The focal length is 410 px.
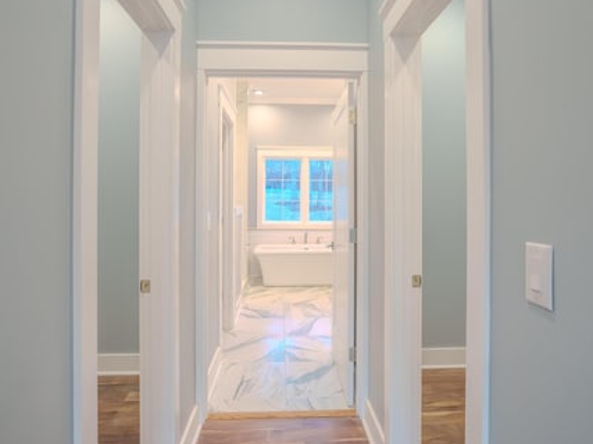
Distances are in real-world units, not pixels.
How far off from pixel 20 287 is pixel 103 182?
2567 millimetres

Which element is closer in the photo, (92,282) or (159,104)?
(92,282)

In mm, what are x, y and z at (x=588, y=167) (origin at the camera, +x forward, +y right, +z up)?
(689, 489, 93)

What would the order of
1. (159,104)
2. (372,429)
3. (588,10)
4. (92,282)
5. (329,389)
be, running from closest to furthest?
1. (588,10)
2. (92,282)
3. (159,104)
4. (372,429)
5. (329,389)

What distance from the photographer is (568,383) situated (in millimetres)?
767

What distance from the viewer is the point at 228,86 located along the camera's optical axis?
12.7 feet

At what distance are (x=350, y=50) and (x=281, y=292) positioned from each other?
13.1 feet

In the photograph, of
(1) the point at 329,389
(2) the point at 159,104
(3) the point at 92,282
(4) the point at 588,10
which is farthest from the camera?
(1) the point at 329,389

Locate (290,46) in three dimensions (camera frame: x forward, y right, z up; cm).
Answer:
(233, -3, 102)

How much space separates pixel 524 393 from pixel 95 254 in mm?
1008

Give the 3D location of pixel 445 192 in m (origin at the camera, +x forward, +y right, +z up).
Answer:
(3.22, 1.16, 0.24)

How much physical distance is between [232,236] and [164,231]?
7.94 feet

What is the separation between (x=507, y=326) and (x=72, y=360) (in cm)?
96

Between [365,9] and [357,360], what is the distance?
2.09m

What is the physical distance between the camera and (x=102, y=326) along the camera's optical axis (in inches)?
127

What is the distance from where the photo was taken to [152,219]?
1.76m

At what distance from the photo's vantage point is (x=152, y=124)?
1.74 meters

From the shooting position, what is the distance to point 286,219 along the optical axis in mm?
6716

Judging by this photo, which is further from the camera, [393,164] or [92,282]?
[393,164]

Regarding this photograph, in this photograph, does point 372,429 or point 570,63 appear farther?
point 372,429

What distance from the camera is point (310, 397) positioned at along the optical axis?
279 cm

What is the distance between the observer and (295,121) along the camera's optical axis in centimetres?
655

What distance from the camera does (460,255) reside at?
10.7 ft
